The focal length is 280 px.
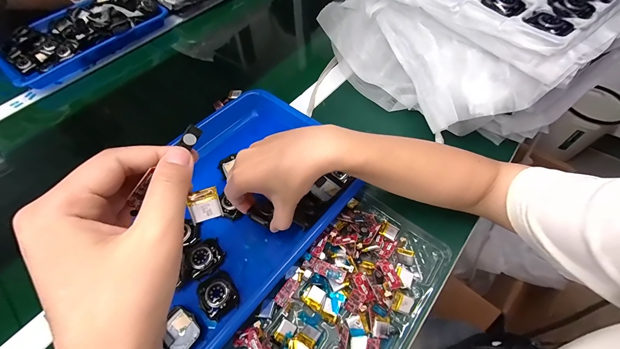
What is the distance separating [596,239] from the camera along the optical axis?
0.206 metres

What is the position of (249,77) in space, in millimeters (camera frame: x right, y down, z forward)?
(-450, -724, 2066)

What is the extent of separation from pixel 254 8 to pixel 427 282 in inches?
31.98

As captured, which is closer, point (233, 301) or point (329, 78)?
point (233, 301)

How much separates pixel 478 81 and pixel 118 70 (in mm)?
729

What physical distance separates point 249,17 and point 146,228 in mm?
826

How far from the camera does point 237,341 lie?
277 mm

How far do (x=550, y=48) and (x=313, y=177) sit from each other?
0.927 ft

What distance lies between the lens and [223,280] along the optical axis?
0.297 metres

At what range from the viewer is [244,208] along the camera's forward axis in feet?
1.049

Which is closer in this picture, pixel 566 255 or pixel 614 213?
pixel 614 213

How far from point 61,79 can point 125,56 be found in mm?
134

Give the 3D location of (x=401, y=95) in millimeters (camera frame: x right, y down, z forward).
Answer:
(139, -120, 421)

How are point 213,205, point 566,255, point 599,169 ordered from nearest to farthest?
point 213,205, point 566,255, point 599,169

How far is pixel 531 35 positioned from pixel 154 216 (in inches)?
15.38

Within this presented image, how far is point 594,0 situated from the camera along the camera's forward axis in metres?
0.313

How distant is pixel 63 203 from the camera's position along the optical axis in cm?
11.9

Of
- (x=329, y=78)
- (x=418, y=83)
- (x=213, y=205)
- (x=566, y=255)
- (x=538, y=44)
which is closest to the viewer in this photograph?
(x=213, y=205)

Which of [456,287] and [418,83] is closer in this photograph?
[418,83]

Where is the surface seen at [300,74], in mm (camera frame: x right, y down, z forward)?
(-37, -403, 1121)

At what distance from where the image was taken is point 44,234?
4.30 inches

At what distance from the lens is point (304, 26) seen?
945mm

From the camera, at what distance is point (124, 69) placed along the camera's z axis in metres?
0.645
